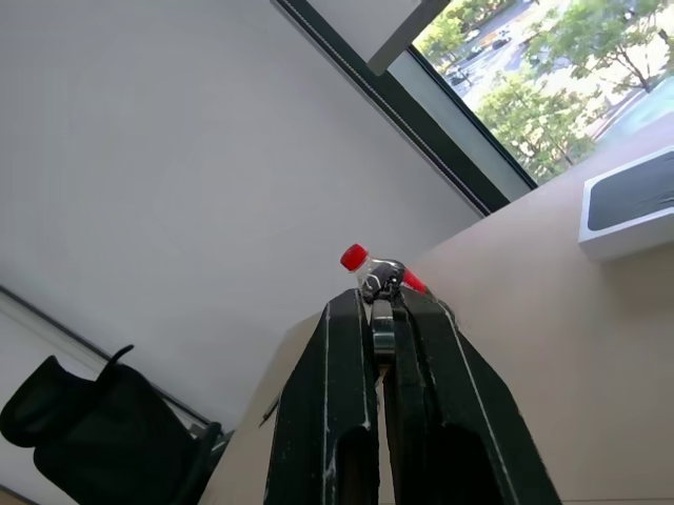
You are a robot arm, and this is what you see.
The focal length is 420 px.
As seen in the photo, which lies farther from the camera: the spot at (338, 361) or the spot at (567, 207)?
the spot at (567, 207)
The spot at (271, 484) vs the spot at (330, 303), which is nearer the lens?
the spot at (271, 484)
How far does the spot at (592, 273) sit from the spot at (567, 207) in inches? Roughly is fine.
4 in
